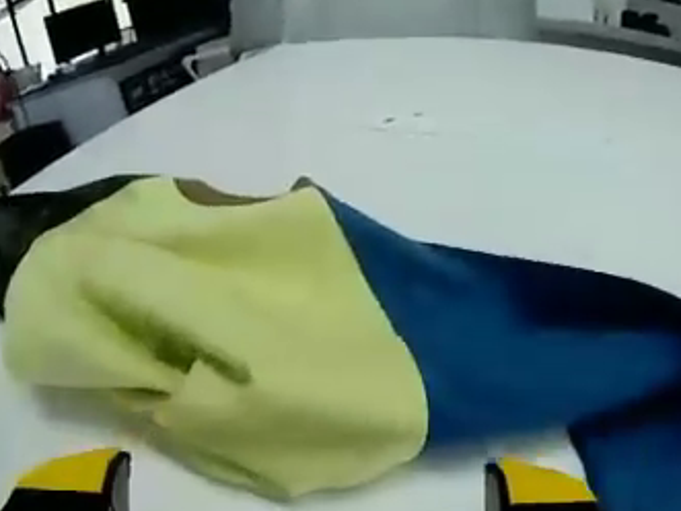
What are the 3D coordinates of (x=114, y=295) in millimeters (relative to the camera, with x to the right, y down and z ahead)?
(-103, 18, 178)

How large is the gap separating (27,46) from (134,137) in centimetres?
540.7

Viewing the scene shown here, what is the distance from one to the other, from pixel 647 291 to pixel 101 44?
3.124 m

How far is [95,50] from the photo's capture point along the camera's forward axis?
7.586ft

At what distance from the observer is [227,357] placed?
14.9 centimetres

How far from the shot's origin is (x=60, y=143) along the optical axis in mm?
2052

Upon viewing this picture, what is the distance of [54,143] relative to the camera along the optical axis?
2.042 m

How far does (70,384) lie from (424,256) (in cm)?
18.5

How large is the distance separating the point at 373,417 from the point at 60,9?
207.96 inches

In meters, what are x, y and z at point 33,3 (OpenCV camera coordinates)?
(-3.501, -3.038, 3.501)

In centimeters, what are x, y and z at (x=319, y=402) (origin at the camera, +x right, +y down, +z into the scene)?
(-0.6, 4.9, 13.9)

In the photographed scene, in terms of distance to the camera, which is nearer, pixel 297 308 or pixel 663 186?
pixel 297 308

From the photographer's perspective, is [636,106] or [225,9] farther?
[225,9]

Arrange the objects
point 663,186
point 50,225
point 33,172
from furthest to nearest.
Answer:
point 33,172 → point 663,186 → point 50,225

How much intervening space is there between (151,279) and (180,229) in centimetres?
6.6

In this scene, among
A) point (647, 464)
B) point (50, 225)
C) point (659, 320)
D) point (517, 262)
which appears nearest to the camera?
point (647, 464)

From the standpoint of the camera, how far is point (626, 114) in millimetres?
427

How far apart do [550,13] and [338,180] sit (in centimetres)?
180.6

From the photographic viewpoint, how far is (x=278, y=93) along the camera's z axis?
607 mm

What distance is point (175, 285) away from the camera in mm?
179

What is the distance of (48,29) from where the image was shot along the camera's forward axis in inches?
76.71

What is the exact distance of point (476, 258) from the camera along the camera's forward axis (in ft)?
0.745

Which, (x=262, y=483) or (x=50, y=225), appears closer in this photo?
(x=262, y=483)
